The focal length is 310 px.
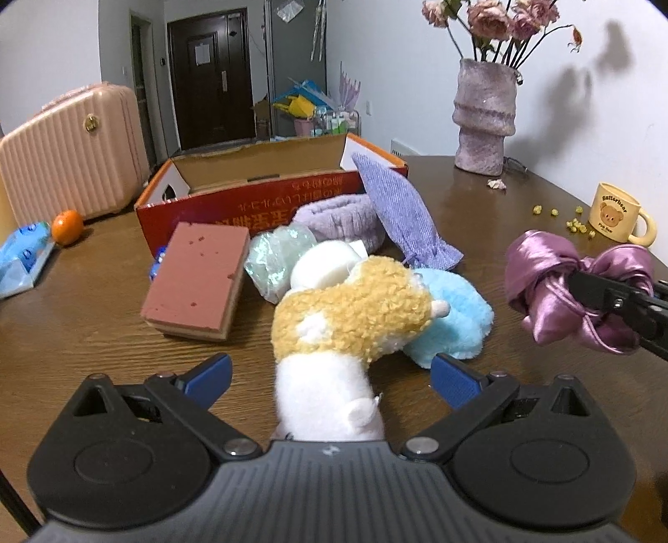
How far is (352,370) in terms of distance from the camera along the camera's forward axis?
0.510ft

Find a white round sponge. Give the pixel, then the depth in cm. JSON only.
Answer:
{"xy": [323, 267], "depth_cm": 21.7}

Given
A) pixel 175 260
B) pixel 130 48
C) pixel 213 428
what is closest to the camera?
pixel 213 428

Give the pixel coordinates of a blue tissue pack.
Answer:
(23,255)

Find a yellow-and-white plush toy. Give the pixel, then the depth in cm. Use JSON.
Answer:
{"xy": [346, 329], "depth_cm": 16.4}

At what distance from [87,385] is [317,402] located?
0.335ft

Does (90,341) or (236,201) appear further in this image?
(236,201)

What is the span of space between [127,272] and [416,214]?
329 millimetres

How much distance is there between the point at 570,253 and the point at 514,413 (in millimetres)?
116

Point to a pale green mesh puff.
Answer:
(277, 255)

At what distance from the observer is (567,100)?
0.461m

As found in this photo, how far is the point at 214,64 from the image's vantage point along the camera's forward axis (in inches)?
136.64

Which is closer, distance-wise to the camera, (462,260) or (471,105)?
(462,260)

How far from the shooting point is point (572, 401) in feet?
0.233

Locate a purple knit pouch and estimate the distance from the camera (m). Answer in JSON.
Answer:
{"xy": [397, 213], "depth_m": 0.277}

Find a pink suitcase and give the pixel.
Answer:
(70,154)

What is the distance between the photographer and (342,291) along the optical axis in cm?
17.7

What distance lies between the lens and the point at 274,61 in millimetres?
2333

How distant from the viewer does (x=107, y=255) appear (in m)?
0.350

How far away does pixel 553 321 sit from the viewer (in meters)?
0.139

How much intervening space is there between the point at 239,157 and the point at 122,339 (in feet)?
1.232

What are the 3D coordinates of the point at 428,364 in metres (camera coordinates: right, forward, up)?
(0.065, 0.202, -0.059)

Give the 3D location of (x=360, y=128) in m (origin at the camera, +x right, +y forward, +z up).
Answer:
(0.187, 1.921, 1.006)
